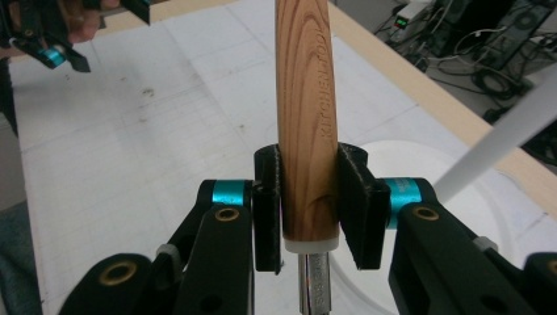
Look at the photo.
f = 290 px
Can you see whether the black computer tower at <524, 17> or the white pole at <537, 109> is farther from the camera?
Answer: the black computer tower
